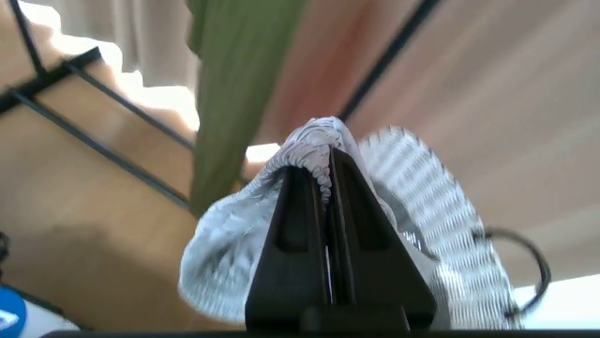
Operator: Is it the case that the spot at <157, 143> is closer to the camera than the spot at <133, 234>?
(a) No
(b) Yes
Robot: a
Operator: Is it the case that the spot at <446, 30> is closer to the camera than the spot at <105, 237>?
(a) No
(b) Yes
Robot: b
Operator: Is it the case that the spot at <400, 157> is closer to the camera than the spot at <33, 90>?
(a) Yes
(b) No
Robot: a
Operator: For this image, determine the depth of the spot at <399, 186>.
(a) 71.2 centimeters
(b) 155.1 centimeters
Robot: a
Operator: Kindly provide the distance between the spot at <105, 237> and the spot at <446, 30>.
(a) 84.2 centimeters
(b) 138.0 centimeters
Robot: a
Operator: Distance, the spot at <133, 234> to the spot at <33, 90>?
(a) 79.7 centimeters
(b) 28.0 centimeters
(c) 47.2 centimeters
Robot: c
